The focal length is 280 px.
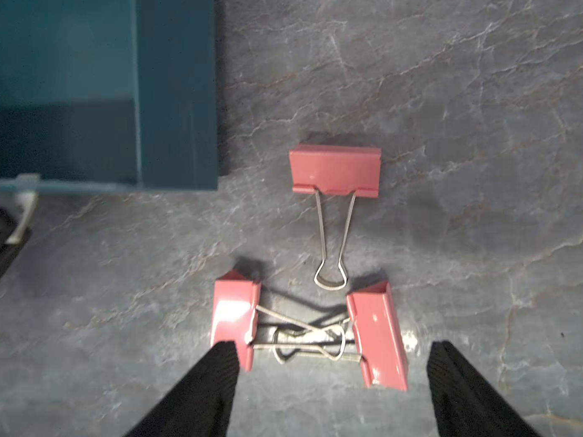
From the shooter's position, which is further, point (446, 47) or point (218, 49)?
point (218, 49)

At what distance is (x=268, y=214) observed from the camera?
180 mm

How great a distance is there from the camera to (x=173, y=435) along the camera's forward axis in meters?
0.07

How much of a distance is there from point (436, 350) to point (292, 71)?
153mm

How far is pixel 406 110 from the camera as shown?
0.15 meters

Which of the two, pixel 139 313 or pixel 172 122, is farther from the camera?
pixel 139 313

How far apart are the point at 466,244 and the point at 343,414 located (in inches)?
4.88

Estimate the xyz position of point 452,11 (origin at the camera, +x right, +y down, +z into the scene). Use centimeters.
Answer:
(8.9, -10.7, 13.8)

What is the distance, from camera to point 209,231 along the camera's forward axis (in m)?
0.19

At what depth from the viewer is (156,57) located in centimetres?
12.5

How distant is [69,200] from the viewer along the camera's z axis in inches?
8.59

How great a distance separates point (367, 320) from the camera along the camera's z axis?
0.511ft

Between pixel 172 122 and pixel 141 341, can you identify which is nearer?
pixel 172 122

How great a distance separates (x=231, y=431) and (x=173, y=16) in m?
0.23

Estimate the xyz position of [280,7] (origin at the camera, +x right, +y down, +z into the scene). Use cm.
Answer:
(-0.6, -11.8, 16.4)

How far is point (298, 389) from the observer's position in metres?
0.19

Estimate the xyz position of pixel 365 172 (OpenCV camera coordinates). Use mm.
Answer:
(42, -24, 149)

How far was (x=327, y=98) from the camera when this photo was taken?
6.37 inches

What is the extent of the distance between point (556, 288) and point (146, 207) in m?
0.25

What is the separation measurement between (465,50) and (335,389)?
0.20 meters

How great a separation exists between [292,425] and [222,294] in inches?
3.69
